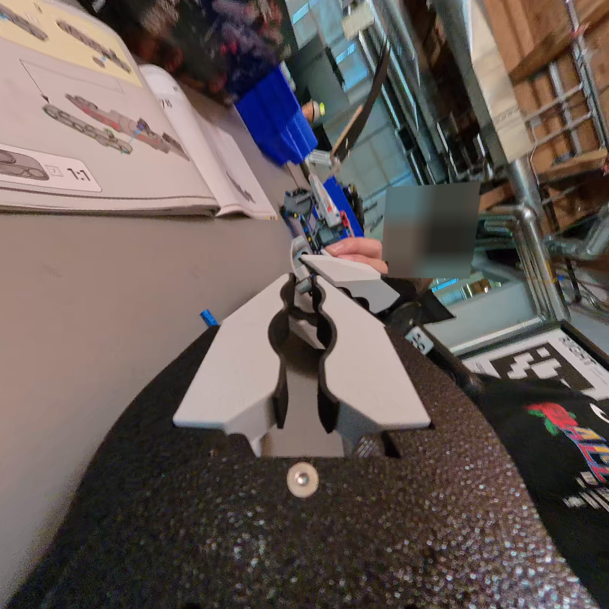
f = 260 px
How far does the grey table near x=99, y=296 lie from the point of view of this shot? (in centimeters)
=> approx. 10.8 cm
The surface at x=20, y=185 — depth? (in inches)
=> approx. 3.8 in
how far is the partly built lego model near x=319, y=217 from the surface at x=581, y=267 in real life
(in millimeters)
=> approx. 4279 mm
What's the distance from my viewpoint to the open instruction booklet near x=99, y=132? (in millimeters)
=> approx. 139 mm
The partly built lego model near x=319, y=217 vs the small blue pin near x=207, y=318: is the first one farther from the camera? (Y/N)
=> Y
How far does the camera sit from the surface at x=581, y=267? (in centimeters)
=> approx. 308.8 cm
